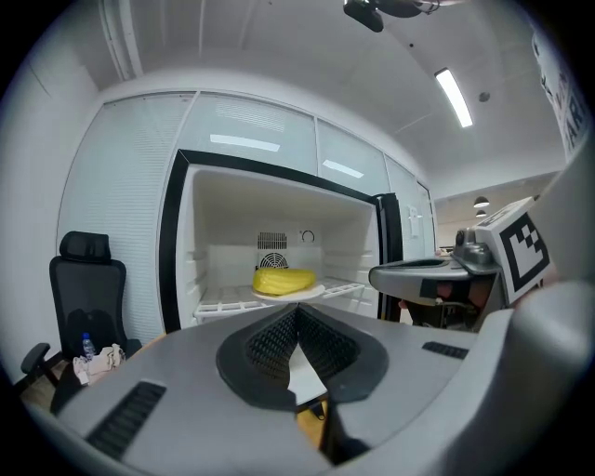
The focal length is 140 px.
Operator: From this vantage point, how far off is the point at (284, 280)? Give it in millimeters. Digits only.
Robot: 238
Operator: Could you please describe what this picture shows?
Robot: A fisheye view from a gripper shows an open, mostly empty fridge with a yellow object on a white plate inside, with an office chair to the left and frosted glass panels behind.
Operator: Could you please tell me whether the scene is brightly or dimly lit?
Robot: Brightly lit
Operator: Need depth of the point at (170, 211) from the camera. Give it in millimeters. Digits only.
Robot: 125
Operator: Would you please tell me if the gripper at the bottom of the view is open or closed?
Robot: It looks nearly closed, with the fingertips together.
